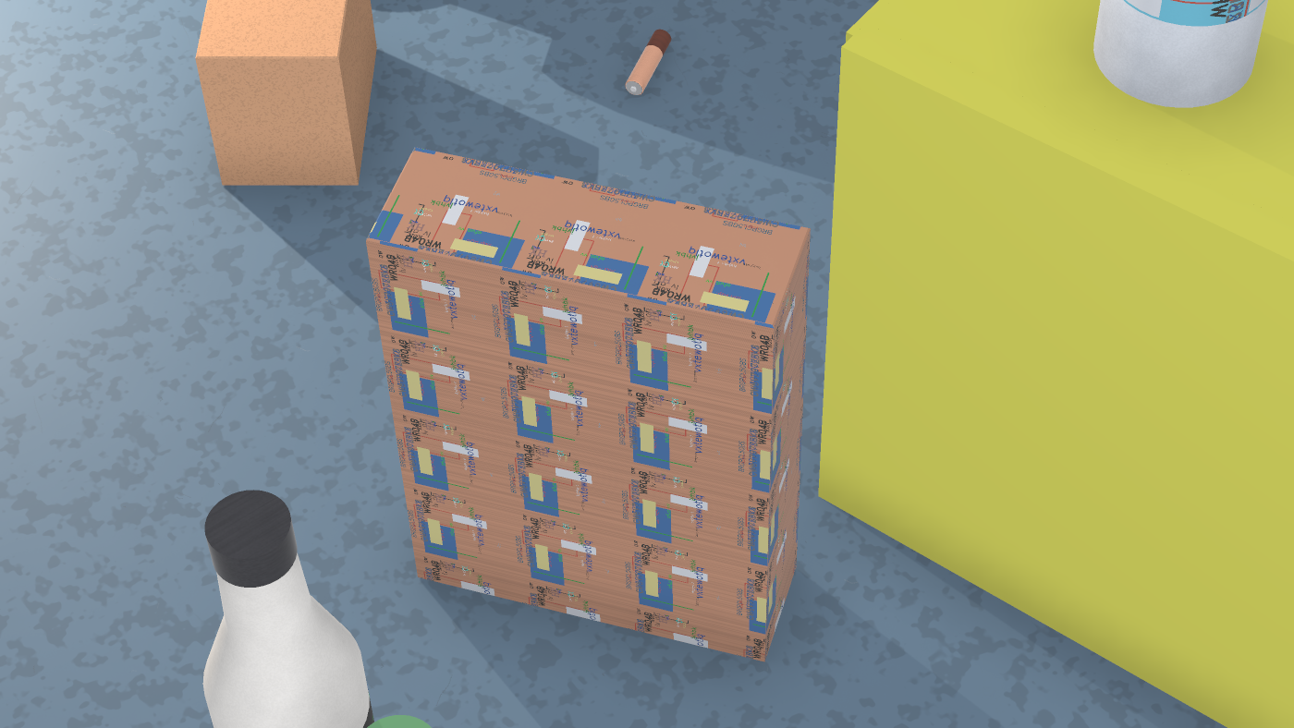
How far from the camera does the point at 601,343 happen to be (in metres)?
0.96

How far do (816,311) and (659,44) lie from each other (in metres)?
0.20

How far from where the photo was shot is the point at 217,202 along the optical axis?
1290mm

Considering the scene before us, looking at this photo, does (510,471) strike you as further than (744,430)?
Yes

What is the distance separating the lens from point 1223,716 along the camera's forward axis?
42.00 inches

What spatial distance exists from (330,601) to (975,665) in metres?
0.29

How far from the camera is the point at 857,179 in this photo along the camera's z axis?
38.98 inches

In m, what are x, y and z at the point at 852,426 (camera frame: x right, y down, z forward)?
(0.091, 0.028, 1.103)

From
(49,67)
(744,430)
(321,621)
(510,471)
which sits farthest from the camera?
(49,67)

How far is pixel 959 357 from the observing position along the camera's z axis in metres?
1.02

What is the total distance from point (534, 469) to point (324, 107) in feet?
0.98

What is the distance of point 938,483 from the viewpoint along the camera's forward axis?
1.09 m

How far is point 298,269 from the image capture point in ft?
4.13

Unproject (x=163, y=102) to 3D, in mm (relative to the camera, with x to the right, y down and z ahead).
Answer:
(-261, -141, 1341)

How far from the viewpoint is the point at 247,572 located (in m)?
0.86

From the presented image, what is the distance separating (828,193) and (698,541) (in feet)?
0.98

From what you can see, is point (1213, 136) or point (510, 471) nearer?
point (1213, 136)

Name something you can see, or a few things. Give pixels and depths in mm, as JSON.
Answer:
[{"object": "battery", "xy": [648, 62], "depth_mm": 1339}]
